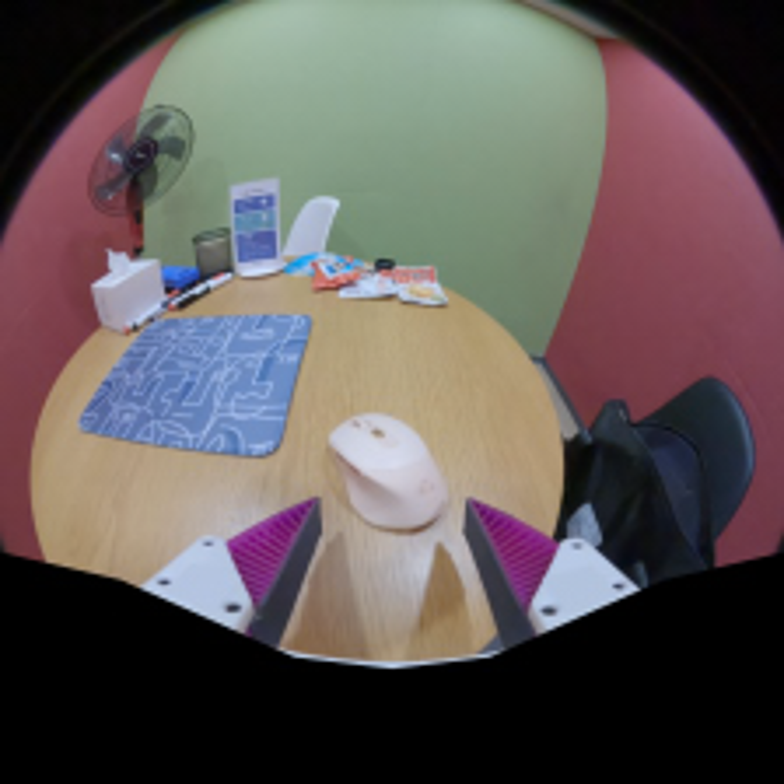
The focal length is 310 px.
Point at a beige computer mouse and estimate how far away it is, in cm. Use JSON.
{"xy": [393, 481], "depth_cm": 20.4}
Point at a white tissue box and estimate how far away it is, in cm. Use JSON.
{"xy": [141, 285], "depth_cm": 37.2}
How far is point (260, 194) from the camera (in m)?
0.445
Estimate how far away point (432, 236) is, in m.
1.254
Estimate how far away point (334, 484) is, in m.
0.236
